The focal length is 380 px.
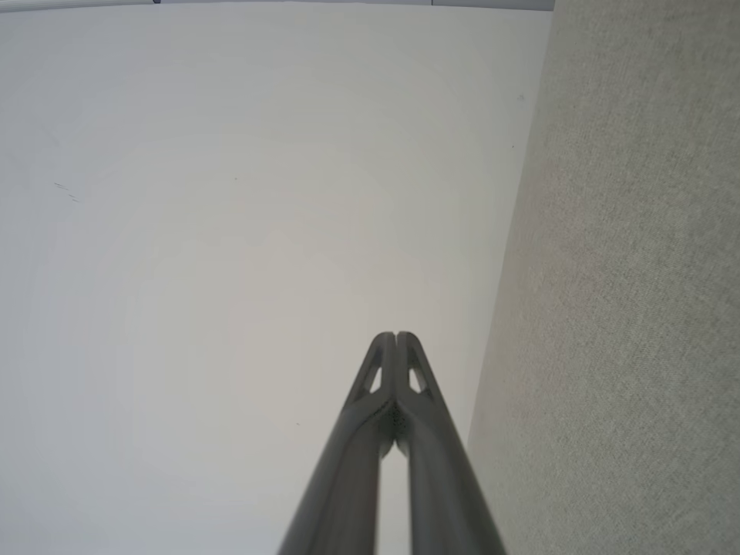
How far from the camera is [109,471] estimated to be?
69.8 centimetres

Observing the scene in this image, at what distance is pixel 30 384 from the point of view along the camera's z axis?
634mm

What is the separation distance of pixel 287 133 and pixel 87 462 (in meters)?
0.68

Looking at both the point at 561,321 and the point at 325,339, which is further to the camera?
the point at 325,339

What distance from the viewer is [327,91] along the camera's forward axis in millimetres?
500

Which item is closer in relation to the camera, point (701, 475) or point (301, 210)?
point (701, 475)

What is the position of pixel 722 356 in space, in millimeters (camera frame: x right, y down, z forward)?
(131, 29, 131)

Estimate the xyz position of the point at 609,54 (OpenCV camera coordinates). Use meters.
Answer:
(0.135, -0.126, 0.204)

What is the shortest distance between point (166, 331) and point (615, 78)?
2.095 feet

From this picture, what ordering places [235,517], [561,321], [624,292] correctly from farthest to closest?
1. [235,517]
2. [561,321]
3. [624,292]

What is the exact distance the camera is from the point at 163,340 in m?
0.61

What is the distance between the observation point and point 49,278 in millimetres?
576

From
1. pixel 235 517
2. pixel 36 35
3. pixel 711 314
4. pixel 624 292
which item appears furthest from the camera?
pixel 235 517

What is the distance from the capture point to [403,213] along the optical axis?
55.0 cm

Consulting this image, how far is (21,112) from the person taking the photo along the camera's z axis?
51.1cm

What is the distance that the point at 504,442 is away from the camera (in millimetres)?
367

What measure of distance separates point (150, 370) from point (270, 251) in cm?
28.5

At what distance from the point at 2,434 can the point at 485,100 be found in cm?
95.4

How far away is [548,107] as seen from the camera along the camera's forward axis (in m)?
0.29

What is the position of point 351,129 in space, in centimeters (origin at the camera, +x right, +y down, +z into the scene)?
(-2.5, -19.9, 51.3)

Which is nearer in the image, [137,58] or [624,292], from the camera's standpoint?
[624,292]

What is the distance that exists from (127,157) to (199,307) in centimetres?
22.9

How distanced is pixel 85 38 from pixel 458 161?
503mm
